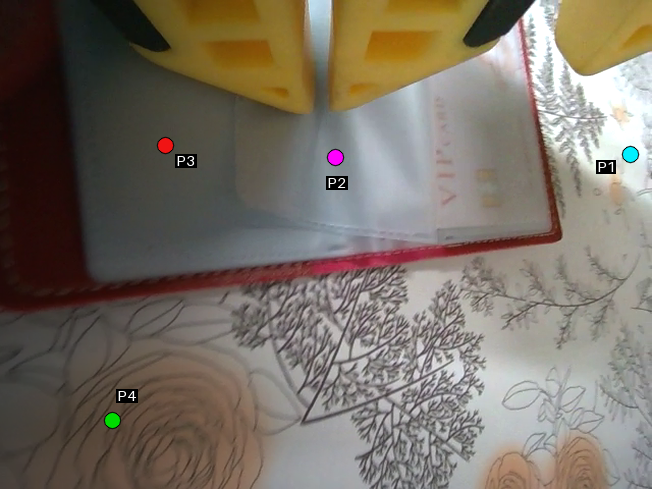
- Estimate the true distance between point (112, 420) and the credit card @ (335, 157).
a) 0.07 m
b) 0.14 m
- a
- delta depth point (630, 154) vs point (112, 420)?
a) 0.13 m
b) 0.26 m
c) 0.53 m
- a
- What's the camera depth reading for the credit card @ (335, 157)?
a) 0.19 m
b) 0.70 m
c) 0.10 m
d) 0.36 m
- c
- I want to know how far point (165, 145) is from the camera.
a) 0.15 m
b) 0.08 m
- b
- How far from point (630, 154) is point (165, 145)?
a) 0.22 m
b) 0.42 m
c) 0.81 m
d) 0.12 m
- a
